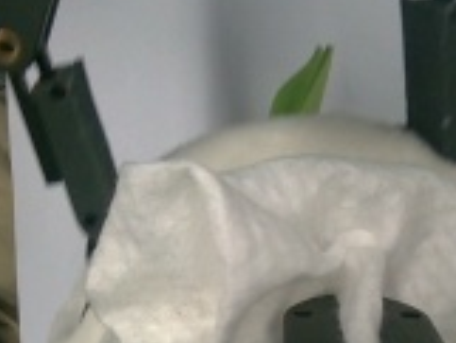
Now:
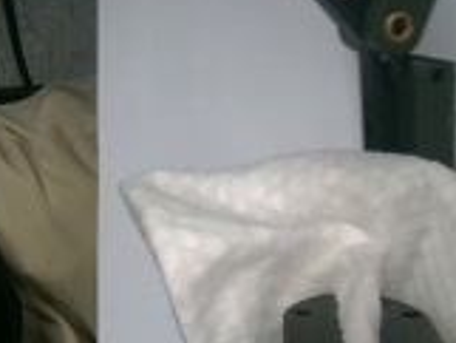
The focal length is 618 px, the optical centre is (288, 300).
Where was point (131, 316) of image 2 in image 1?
[49, 325]
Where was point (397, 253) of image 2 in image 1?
moved
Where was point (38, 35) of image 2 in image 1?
out of view
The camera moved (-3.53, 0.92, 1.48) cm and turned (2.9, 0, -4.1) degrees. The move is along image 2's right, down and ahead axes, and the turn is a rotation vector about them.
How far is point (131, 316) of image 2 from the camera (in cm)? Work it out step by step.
Same point in image 1: (49, 325)
Lens distortion: small
Corrected for the turn = (49, 325) rotated by (-2.9, 0, 4.1) degrees = (46, 339)
Parallax in x = 46 − 131 = -85 px
Pixels from centre = 46 − 288 = -242 px
Depth = (focal length × move right − pixels from centre × move ahead) / parallax = (618 × (-3.53) − (-242) × 1.48) / (-85) = (-2181.54 − (-358.16)) / (-85) = -1823.38 / (-85) = 21.5 cm
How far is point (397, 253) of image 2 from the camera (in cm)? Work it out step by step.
Same point in image 1: it moved, so can't triangulate
Depth ≈ 10.6 cm
